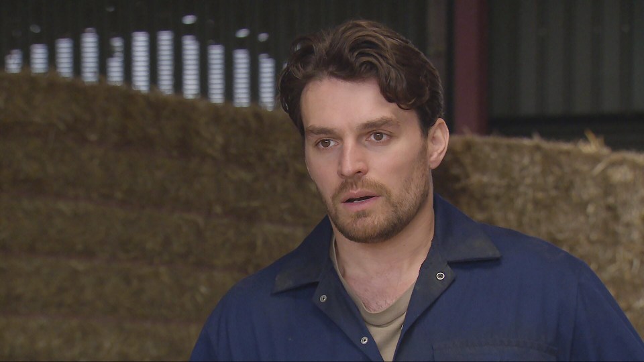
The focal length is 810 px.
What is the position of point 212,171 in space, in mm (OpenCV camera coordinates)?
(-491, -44, 3666)

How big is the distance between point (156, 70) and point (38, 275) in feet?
11.2

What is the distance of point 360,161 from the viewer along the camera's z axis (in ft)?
6.81

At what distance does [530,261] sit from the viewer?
2100 millimetres

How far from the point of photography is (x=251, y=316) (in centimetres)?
222

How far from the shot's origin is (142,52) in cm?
660

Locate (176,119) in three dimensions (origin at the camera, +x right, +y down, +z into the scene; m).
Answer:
(-0.64, -0.27, 3.59)

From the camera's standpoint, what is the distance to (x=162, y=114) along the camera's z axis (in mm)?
3561

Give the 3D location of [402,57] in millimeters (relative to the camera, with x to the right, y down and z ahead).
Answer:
(212, -326, 2154)

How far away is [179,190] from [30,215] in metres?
0.63

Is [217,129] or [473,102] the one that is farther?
[473,102]

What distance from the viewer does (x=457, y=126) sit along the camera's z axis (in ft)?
21.1

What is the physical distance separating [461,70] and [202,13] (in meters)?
2.13

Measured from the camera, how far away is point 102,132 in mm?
3473

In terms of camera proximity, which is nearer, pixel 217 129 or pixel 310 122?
pixel 310 122

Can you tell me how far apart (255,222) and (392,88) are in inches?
70.9

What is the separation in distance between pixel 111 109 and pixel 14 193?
0.52 meters

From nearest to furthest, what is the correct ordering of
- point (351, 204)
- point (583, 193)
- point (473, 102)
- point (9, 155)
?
point (351, 204) → point (9, 155) → point (583, 193) → point (473, 102)

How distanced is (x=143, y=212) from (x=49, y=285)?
1.62ft

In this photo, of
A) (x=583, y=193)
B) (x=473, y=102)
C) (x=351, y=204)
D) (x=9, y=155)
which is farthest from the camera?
(x=473, y=102)

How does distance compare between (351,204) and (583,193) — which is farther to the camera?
(583,193)

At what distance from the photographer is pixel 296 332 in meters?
2.15

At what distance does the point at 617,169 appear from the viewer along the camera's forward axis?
3955 mm
